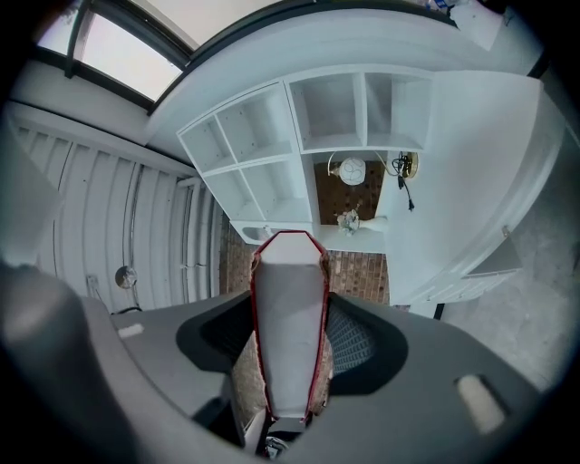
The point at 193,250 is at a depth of 127.3 cm.
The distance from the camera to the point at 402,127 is 44.9 cm.
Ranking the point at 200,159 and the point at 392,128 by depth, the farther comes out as the point at 200,159.
